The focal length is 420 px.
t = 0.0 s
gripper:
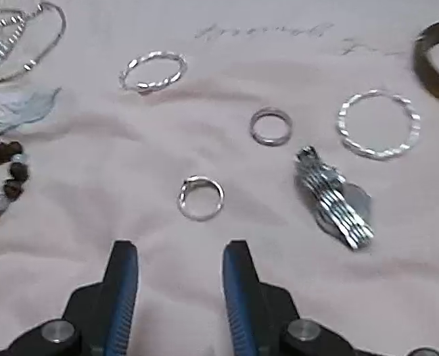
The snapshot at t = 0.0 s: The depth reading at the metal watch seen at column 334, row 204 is 161 millimeters.
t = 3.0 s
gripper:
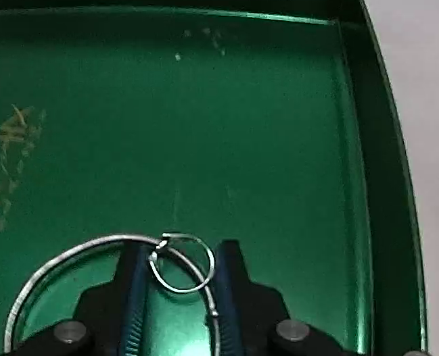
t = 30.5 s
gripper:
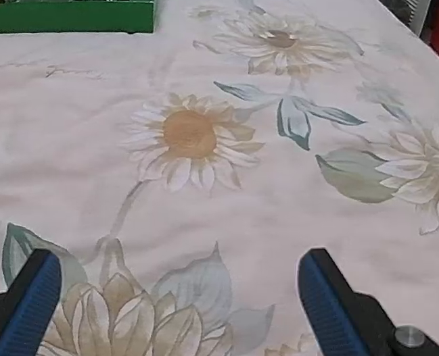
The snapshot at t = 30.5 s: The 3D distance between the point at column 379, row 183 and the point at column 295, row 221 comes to 70 millimeters.
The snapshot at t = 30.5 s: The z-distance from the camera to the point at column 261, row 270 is 214 millimeters.
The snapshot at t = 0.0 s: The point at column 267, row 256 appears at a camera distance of 153 millimeters.
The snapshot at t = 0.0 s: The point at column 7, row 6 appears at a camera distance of 317 millimeters.
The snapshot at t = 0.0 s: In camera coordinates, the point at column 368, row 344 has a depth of 127 millimeters.
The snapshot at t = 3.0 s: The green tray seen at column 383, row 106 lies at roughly 139 millimeters from the camera.
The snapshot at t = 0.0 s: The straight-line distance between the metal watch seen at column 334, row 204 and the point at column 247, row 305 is 80 millimeters.
